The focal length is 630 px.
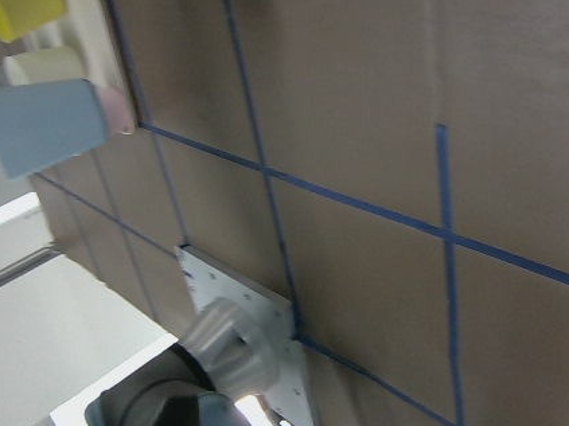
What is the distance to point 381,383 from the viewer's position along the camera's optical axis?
70.9 centimetres

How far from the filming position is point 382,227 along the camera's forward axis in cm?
56.5

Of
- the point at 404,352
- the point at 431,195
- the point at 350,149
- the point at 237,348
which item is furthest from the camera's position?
the point at 237,348

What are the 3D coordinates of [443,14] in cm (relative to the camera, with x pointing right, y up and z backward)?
(10.5, 13.2, -40.1)

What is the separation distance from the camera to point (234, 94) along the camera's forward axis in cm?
64.6

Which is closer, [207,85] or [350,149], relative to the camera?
[350,149]

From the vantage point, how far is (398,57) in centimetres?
45.0

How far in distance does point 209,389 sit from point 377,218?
0.386m

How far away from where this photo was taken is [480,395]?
1.898 feet

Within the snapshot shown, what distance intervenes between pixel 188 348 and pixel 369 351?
0.895ft

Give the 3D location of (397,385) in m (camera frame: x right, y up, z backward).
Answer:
(0.123, -0.188, -0.685)

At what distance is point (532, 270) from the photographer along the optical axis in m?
0.453

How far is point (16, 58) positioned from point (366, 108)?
1.882 ft

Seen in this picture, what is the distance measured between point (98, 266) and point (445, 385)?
946 millimetres

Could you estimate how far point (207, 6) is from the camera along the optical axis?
60.5 cm

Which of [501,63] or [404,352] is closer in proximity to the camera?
[501,63]

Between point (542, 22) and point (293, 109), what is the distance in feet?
0.885

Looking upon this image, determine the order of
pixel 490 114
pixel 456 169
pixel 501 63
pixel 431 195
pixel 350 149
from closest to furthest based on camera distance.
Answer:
pixel 501 63 < pixel 490 114 < pixel 456 169 < pixel 431 195 < pixel 350 149

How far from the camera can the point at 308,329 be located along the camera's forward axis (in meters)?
0.780

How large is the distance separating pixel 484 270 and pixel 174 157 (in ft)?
1.542

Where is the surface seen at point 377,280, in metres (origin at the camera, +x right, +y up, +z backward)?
(0.091, -0.066, -0.614)

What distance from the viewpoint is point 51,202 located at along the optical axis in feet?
4.657

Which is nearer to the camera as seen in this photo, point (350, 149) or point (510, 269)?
point (510, 269)
